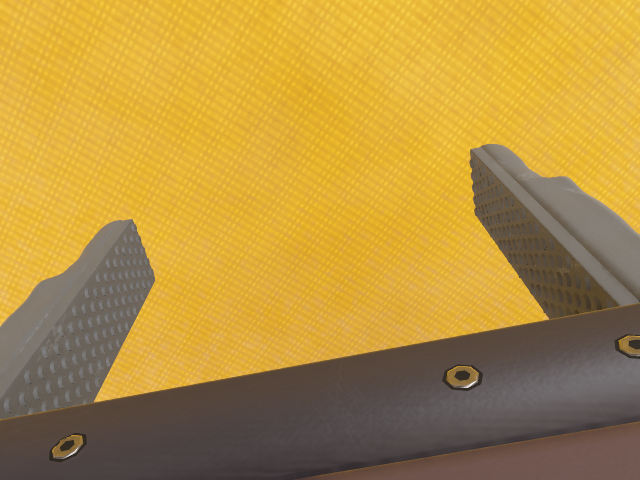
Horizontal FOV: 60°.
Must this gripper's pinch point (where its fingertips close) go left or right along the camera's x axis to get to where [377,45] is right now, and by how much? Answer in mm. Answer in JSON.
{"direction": "right", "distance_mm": 29}

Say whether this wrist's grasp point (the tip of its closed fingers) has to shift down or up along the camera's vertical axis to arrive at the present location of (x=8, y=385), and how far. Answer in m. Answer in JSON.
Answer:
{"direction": "down", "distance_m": 0.036}

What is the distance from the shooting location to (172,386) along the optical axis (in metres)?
0.31

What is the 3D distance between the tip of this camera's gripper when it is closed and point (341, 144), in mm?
77

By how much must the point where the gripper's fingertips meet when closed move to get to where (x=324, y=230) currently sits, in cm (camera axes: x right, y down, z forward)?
(0.7, 0.3, 8.5)

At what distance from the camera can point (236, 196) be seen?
0.26m

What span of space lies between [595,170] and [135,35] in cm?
21.3

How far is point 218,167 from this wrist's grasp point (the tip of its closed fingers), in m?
0.09

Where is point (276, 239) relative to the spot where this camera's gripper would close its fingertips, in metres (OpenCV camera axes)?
(-0.016, 0.007, 0.086)

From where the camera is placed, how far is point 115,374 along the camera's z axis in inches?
11.98

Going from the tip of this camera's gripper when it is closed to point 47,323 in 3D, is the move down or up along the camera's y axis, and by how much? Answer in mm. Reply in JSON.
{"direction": "down", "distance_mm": 27}

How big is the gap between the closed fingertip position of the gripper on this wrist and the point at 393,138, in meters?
0.09

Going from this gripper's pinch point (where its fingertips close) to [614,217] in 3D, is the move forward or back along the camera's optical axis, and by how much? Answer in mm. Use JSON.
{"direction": "back", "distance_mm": 69}

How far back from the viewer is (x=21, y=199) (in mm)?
260

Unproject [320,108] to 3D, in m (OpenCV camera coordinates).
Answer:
(0.000, -0.058, 0.245)

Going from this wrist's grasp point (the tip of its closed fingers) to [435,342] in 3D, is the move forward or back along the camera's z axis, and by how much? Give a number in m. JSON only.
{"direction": "back", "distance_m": 0.111}

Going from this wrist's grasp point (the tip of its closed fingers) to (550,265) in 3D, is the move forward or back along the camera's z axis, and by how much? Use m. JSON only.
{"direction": "back", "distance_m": 0.066}

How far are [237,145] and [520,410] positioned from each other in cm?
20.9

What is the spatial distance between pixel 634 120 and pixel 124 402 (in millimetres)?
254

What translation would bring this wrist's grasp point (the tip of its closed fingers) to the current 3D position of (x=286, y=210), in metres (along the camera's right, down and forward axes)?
(-0.011, -0.006, 0.080)
